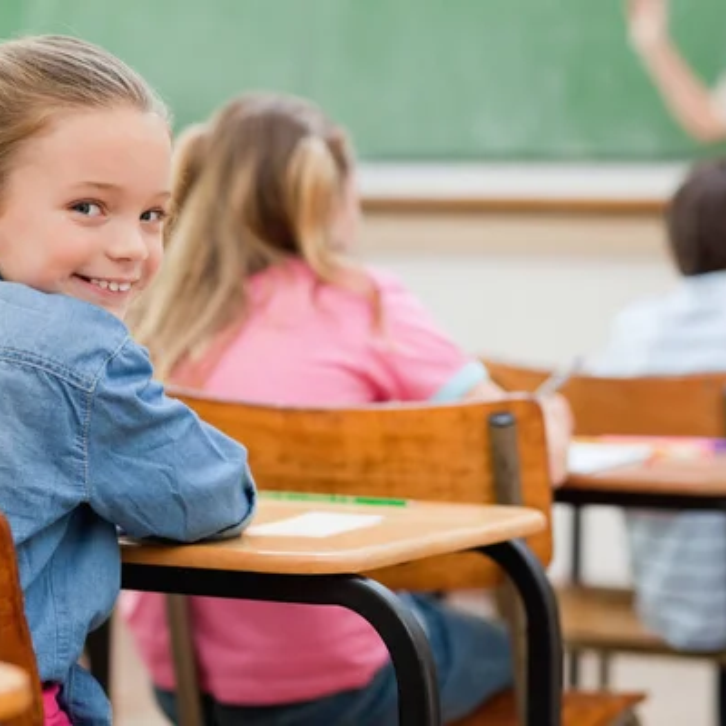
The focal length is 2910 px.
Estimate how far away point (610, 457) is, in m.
3.765
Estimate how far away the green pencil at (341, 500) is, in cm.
298.4
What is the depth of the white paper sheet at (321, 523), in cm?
260.6
